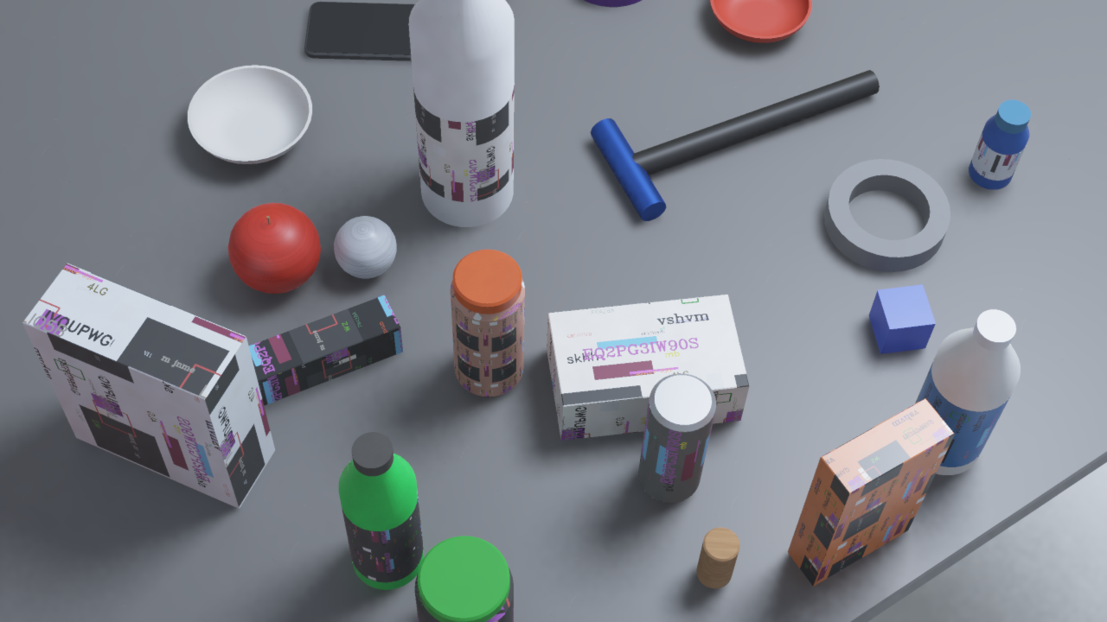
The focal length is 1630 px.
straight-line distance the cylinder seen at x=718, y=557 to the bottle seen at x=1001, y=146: 0.5m
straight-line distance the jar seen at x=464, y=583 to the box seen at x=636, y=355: 0.3m
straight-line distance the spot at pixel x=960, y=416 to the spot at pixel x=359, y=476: 0.5m
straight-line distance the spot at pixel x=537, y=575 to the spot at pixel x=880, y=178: 0.5m
